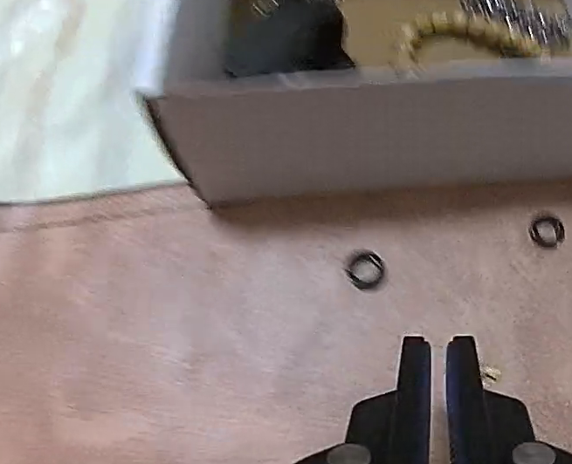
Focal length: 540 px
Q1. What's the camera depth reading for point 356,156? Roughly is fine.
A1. 17 centimeters

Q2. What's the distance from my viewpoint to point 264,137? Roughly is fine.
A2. 16 centimeters

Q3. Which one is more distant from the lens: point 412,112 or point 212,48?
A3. point 212,48

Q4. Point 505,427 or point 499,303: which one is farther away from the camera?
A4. point 499,303

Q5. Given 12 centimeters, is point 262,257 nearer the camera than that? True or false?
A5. false

